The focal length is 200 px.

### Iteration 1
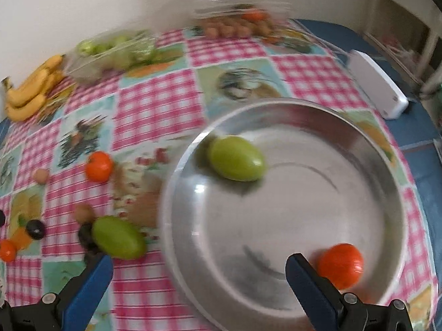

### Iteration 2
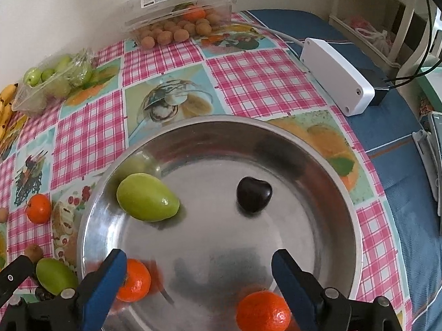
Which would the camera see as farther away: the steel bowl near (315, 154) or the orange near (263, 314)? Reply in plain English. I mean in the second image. The steel bowl, I'd say.
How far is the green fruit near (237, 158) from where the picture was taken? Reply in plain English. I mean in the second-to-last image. About 6.8 inches from the camera.
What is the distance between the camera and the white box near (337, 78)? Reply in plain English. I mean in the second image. The white box near (337, 78) sits about 6.9 inches away.
